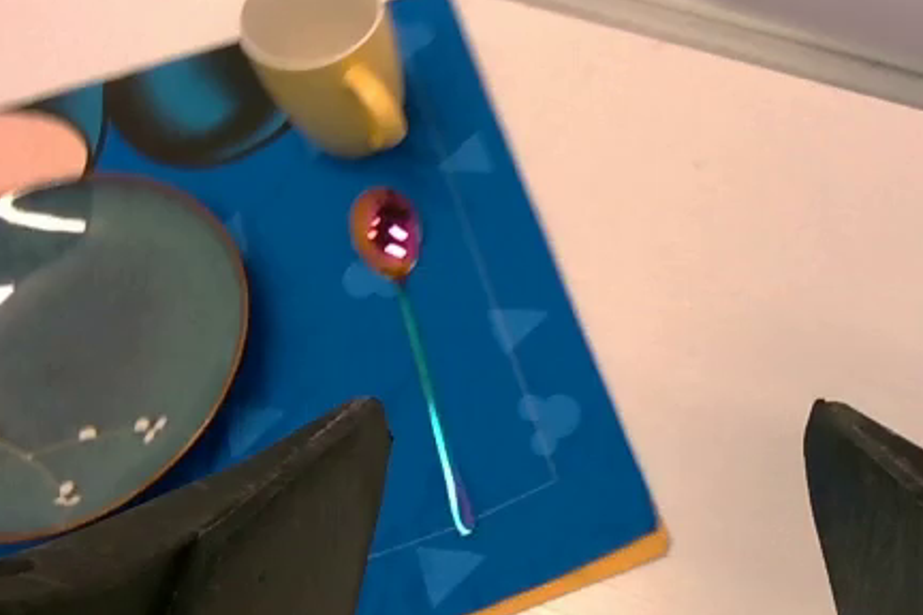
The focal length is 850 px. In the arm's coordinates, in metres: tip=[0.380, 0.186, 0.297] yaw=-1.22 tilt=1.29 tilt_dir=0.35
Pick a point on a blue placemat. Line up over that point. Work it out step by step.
Blue placemat: at (543, 455)
Where the gripper would land: (590, 594)
Offset right in the picture ≈ -0.026 m
Offset up in the picture ≈ 0.071 m
Picture right, in the arm's axes = (cos(yaw), sin(yaw)) = (cos(-1.22), sin(-1.22)) = (0.344, -0.939)
Picture up, in the arm's axes = (-sin(yaw), cos(yaw)) = (0.939, 0.344)
Move = offset right · picture right + offset up · picture up = -0.026 · (0.344, -0.939) + 0.071 · (0.939, 0.344) = (0.058, 0.049) m
New position = tip + move = (0.380, 0.186) + (0.058, 0.049) = (0.438, 0.235) m
Length of the move = √(0.058² + 0.049²) = 0.076 m
Lined up already (within 0.02 m)? 0.076 ≥ 0.02, so no
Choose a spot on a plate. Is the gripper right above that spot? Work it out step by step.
Plate: at (82, 302)
Where the gripper would land: (590, 594)
Offset right in the picture ≈ -0.295 m
Offset up in the picture ≈ 0.157 m
Picture right, in the arm's axes = (cos(yaw), sin(yaw)) = (cos(-1.22), sin(-1.22)) = (0.344, -0.939)
Picture up, in the arm's axes = (-sin(yaw), cos(yaw)) = (0.939, 0.344)
Move = offset right · picture right + offset up · picture up = -0.295 · (0.344, -0.939) + 0.157 · (0.939, 0.344) = (0.046, 0.331) m
New position = tip + move = (0.380, 0.186) + (0.046, 0.331) = (0.426, 0.517) m
Length of the move = √(0.046² + 0.331²) = 0.334 m
Lined up (within 0.02 m)? 0.334 ≥ 0.02, so no
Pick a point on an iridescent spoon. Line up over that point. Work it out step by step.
Iridescent spoon: at (387, 227)
Where the gripper would land: (590, 594)
Offset right in the picture ≈ -0.120 m
Offset up in the picture ≈ 0.202 m
Picture right, in the arm's axes = (cos(yaw), sin(yaw)) = (cos(-1.22), sin(-1.22)) = (0.344, -0.939)
Picture up, in the arm's axes = (-sin(yaw), cos(yaw)) = (0.939, 0.344)
Move = offset right · picture right + offset up · picture up = -0.120 · (0.344, -0.939) + 0.202 · (0.939, 0.344) = (0.148, 0.182) m
New position = tip + move = (0.380, 0.186) + (0.148, 0.182) = (0.528, 0.368) m
Length of the move = √(0.148² + 0.182²) = 0.235 m
Lined up already (within 0.02 m)? 0.235 ≥ 0.02, so no
